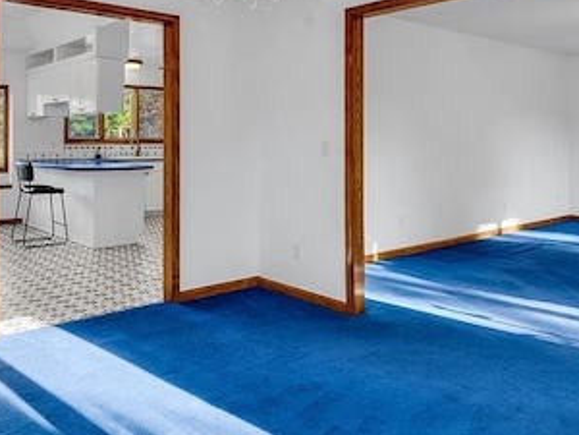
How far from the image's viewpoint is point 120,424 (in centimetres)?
262

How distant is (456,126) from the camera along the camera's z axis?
23.7 ft

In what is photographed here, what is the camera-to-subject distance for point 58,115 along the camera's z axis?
8238 mm

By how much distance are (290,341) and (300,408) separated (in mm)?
902

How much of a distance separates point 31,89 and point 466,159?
21.0ft

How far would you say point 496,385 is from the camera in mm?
3231

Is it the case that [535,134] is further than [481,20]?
Yes

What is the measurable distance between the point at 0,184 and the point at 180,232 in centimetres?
502

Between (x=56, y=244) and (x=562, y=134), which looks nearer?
(x=56, y=244)

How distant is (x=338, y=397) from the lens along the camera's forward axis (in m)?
3.00

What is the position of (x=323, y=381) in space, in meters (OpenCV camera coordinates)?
(0.16, 0.83, 3.17)

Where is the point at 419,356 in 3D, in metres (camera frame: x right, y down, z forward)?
(0.73, 0.78, 3.59)

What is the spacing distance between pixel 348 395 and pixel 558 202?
747 cm

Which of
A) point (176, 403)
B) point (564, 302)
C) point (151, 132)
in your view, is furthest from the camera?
point (151, 132)

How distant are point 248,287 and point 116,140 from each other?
18.5 feet

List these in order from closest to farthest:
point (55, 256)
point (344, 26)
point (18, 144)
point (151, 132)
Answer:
point (344, 26) → point (55, 256) → point (18, 144) → point (151, 132)

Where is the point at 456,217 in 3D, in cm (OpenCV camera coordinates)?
(199, -5, 732)

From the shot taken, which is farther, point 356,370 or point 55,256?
point 55,256

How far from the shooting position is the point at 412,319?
4.28 metres

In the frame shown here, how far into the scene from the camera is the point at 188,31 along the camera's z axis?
168 inches

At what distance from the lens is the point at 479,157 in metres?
7.63

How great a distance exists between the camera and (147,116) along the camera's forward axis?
9.88 m

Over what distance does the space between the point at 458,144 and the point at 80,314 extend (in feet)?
16.5
